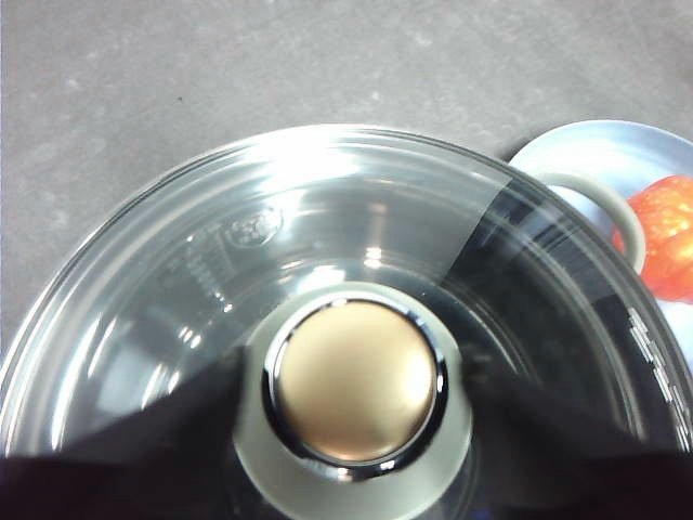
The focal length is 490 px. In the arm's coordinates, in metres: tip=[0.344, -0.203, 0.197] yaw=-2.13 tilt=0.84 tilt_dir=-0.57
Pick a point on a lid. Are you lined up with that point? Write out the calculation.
Lid: pixel (366, 257)
Spot straight below the gripper: (354, 360)
Offset right in the picture ~ 0.007 m
Offset up in the picture ~ 0.076 m
Picture right, in the arm's axes = (cos(yaw), sin(yaw)) = (cos(-2.13), sin(-2.13)) = (-0.531, -0.848)
Picture up, in the arm's axes = (-sin(yaw), cos(yaw)) = (0.848, -0.531)
Move = offset right * picture right + offset up * picture up = 0.007 * (-0.531, -0.848) + 0.076 * (0.848, -0.531) = (0.061, -0.046) m
New position = tip + move = (0.344, -0.203) + (0.061, -0.046) = (0.405, -0.249) m
Length of the move = sqrt(0.061**2 + (-0.046)**2) = 0.076 m
Lined up (within 0.02 m)? 0.076 >= 0.02, so no
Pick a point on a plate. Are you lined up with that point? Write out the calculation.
Plate: pixel (629, 154)
Spot straight below the gripper: (354, 360)
Offset right in the picture ~ 0.206 m
Offset up in the picture ~ 0.204 m
Picture right, in the arm's axes = (cos(yaw), sin(yaw)) = (cos(-2.13), sin(-2.13)) = (-0.531, -0.848)
Picture up, in the arm's axes = (-sin(yaw), cos(yaw)) = (0.848, -0.531)
Move = offset right * picture right + offset up * picture up = 0.206 * (-0.531, -0.848) + 0.204 * (0.848, -0.531) = (0.064, -0.283) m
New position = tip + move = (0.344, -0.203) + (0.064, -0.283) = (0.408, -0.486) m
Length of the move = sqrt(0.064**2 + (-0.283)**2) = 0.290 m
Lined up (within 0.02 m)? 0.290 >= 0.02, so no
